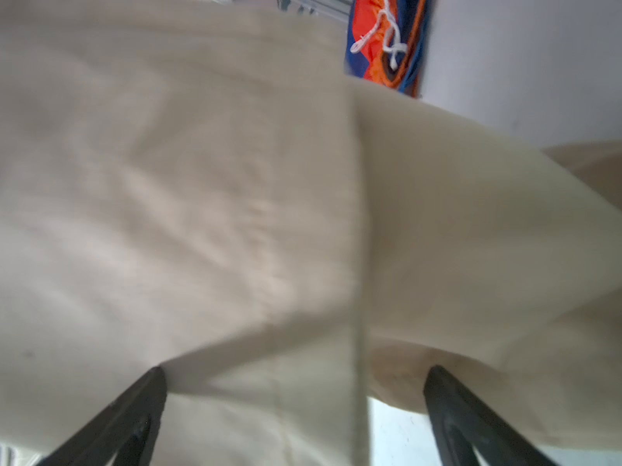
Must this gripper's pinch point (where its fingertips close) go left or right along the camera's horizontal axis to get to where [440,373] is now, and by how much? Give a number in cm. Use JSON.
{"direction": "right", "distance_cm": 4.9}

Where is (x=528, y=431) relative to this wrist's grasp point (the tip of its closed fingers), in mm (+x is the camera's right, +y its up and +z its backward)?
(107, -37, -33)

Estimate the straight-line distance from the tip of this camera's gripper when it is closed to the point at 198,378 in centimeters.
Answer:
3.3

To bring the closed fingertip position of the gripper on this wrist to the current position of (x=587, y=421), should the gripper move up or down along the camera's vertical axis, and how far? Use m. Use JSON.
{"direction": "down", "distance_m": 0.024}

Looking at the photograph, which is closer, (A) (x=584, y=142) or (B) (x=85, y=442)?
(B) (x=85, y=442)

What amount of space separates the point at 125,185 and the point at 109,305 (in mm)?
41

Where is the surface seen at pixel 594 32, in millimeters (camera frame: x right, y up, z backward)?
(155, 103, -151)

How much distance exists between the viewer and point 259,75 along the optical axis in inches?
2.64

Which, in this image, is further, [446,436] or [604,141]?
[604,141]

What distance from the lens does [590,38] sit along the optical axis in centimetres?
15.2

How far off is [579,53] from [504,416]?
0.191m

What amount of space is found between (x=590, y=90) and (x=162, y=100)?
20.6cm

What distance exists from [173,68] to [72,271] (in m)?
0.065

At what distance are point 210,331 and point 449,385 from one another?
78 mm

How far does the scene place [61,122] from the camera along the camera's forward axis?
0.065 m

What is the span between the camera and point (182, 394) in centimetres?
9.2

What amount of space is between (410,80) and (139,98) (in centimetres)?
34.6

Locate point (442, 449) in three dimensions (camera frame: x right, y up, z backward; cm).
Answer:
(4.2, -6.5, -8.7)

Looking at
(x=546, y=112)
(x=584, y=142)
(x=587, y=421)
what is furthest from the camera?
(x=546, y=112)

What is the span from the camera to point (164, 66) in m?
0.065

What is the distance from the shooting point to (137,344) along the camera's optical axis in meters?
0.088

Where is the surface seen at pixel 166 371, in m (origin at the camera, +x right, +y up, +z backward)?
(-0.051, -0.046, -0.090)

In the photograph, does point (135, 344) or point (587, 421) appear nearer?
point (135, 344)

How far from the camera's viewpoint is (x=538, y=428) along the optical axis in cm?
12.8

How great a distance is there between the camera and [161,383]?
0.087 meters

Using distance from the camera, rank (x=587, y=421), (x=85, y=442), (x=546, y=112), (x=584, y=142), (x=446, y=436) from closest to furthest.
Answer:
(x=85, y=442), (x=446, y=436), (x=587, y=421), (x=584, y=142), (x=546, y=112)

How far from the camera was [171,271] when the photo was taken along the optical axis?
77mm
